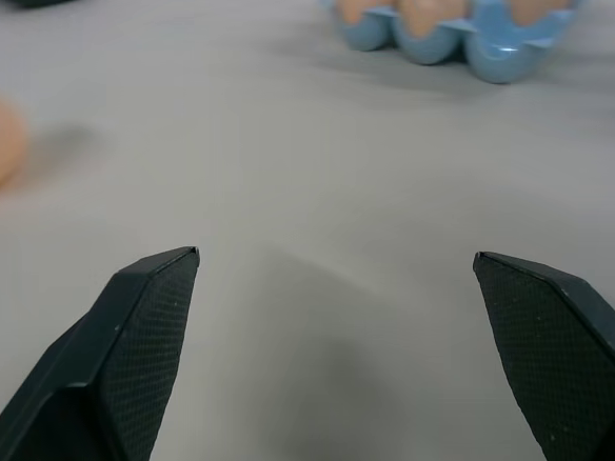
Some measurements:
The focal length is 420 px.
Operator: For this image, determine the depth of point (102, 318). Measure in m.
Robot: 0.064 m
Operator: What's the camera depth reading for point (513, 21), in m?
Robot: 0.250 m
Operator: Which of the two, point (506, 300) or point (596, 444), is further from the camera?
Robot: point (506, 300)
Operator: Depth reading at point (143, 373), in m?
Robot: 0.069 m
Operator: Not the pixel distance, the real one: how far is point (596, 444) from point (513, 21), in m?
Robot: 0.261 m
